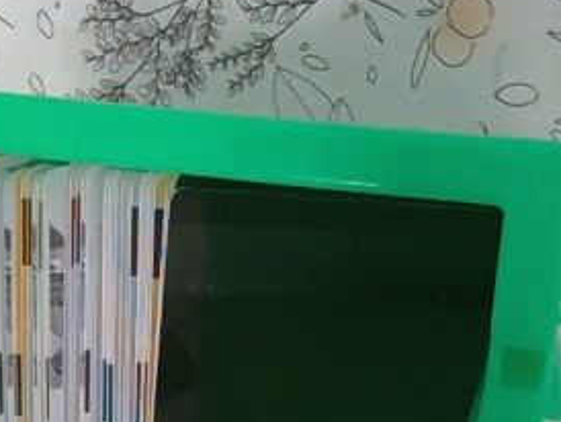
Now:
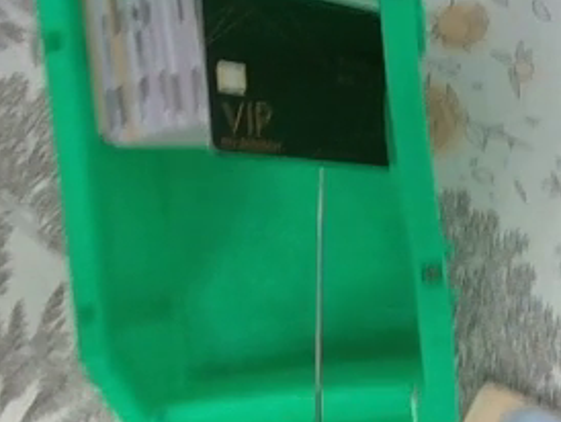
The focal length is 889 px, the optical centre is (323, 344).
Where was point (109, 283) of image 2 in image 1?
out of view
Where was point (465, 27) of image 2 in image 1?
hidden
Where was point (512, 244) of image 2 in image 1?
out of view
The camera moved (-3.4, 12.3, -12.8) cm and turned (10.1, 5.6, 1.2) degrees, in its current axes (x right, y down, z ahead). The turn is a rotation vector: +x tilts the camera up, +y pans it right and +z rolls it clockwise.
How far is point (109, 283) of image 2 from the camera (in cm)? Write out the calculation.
Match in image 1: out of view, so can't triangulate
Estimated depth ~ 29.6 cm
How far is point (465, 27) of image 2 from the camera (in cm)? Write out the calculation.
Match in image 1: hidden, so can't triangulate
Estimated depth ~ 34.4 cm
